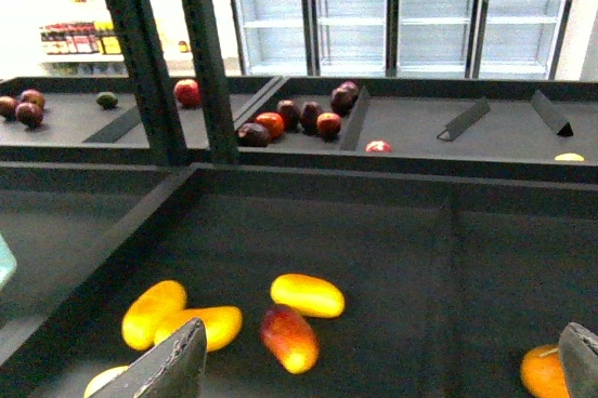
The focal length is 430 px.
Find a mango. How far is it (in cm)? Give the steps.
Position in the image: (314, 296)
Edges: (270, 286), (343, 304)
Size in pixels = sqrt((343 - 270)^2 + (304 - 286)^2) = 75 px
Physical size ≈ 11.6 cm
Distance from the camera = focal length * physical size / size in pixels = 430 * 11.6 / 75 = 66.5 cm
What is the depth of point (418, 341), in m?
0.617
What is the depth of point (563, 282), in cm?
72.7
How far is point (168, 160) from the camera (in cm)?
99.0
